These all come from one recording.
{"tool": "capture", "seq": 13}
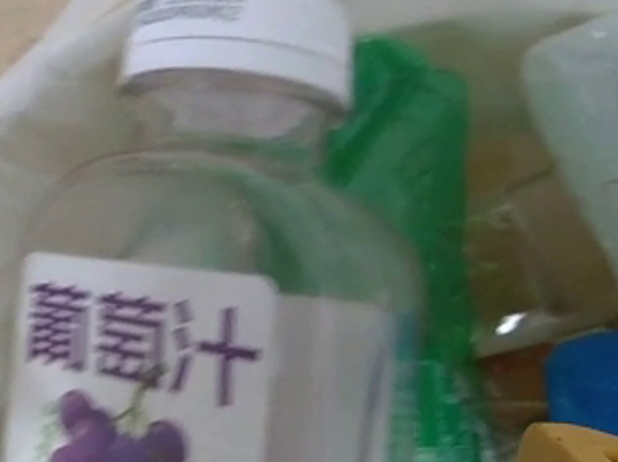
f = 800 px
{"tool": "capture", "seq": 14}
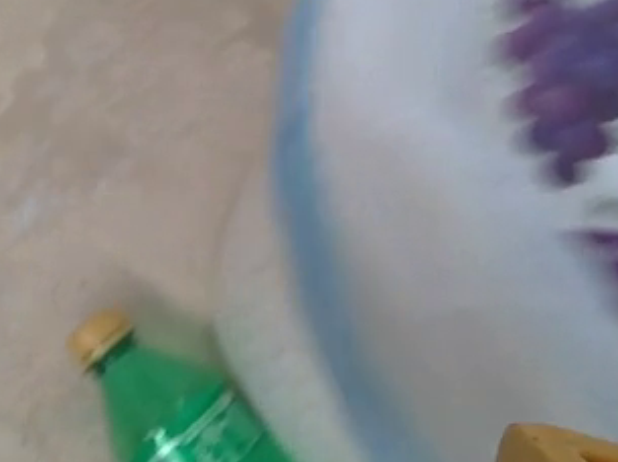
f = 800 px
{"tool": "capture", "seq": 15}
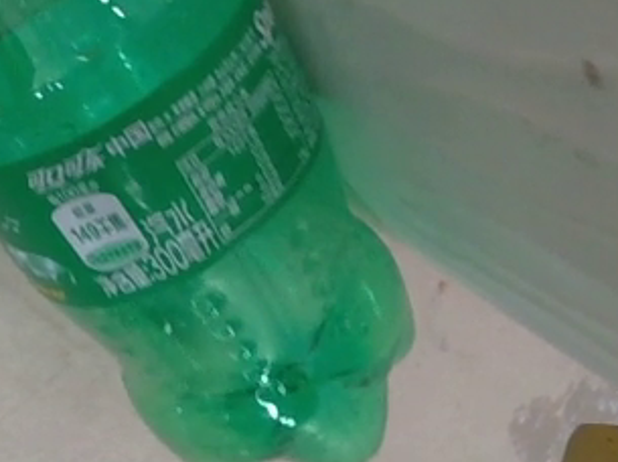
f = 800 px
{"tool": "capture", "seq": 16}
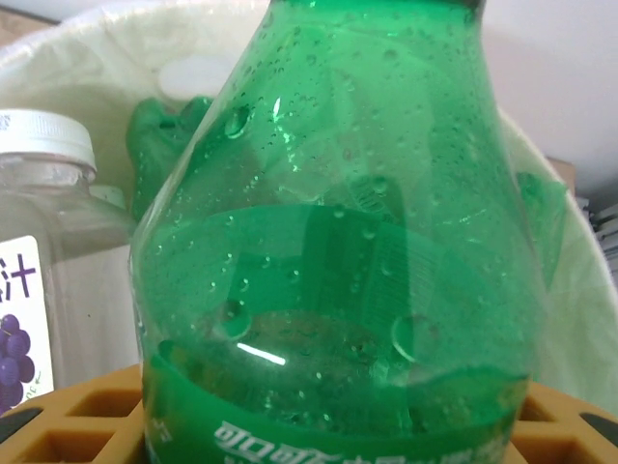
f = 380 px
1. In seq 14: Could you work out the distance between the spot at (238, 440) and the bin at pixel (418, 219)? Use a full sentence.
Measured in 3D, the distance from the spot at (238, 440) to the bin at pixel (418, 219) is 24.3 cm.
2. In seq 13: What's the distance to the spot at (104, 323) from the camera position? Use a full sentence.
The range from the camera to the spot at (104, 323) is 12.6 cm.
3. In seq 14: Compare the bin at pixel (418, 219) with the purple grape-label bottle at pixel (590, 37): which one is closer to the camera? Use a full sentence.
Between the bin at pixel (418, 219) and the purple grape-label bottle at pixel (590, 37), the lens is nearest to the bin.
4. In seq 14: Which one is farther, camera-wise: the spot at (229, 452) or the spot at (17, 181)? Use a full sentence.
From the camera's viewpoint, the farther of the spot at (229, 452) and the spot at (17, 181) is the spot at (17, 181).
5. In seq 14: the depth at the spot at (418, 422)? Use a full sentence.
The spot at (418, 422) has a depth from the camera of 16.2 cm.
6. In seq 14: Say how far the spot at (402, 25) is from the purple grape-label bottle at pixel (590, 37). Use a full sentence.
The segment joining the spot at (402, 25) and the purple grape-label bottle at pixel (590, 37) has a length of 6.1 cm.
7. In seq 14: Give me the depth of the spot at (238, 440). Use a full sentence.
The camera sees the spot at (238, 440) at a depth of 35.4 cm.
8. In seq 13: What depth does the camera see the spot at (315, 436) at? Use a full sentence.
Seen from the camera, the spot at (315, 436) lies at a depth of 12.6 cm.
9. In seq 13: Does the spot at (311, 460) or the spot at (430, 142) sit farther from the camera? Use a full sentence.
Of the spot at (311, 460) and the spot at (430, 142), the one farther from the camera is the spot at (430, 142).
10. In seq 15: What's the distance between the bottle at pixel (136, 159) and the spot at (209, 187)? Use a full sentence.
The segment joining the bottle at pixel (136, 159) and the spot at (209, 187) has a length of 1.3 cm.
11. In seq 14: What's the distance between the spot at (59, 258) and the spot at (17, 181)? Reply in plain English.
Straight-line distance, the spot at (59, 258) to the spot at (17, 181): 4.8 cm.
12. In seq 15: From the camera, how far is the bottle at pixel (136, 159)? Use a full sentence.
Measured from the camera, the bottle at pixel (136, 159) is 10.8 cm away.
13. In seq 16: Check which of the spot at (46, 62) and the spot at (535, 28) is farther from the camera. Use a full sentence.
Of the two, the spot at (46, 62) and the spot at (535, 28), the farther is the spot at (535, 28).
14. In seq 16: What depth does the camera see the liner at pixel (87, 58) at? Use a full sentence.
The scene depth at the liner at pixel (87, 58) is 15.1 cm.
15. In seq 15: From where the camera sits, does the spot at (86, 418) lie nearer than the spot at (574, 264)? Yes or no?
no
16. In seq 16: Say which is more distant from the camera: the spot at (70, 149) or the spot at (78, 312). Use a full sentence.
Between the spot at (70, 149) and the spot at (78, 312), the object deeper in the scene is the spot at (70, 149).
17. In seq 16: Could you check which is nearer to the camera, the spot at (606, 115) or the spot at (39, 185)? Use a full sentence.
Looking at the spot at (606, 115) and the spot at (39, 185), the camera sits closer to the spot at (39, 185).
